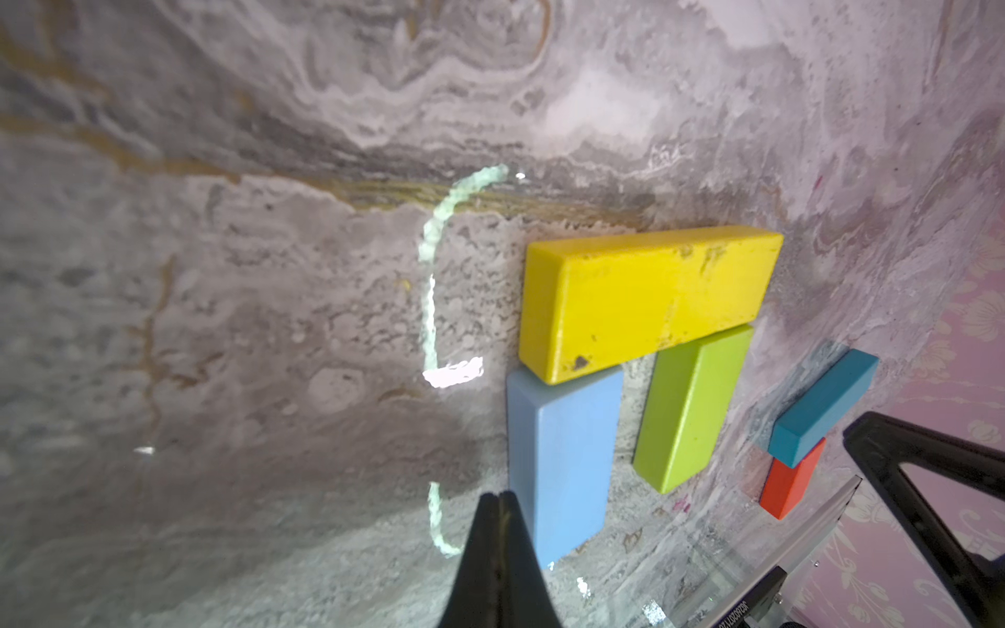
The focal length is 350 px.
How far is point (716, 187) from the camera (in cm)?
10.9
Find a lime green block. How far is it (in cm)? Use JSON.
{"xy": [696, 373], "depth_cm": 11.3}
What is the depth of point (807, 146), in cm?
12.7
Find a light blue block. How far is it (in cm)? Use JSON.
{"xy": [563, 417], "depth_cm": 8.7}
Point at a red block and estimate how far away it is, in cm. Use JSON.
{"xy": [786, 482], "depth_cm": 24.0}
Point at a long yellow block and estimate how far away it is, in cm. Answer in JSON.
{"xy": [623, 297], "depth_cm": 8.3}
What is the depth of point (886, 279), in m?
0.230
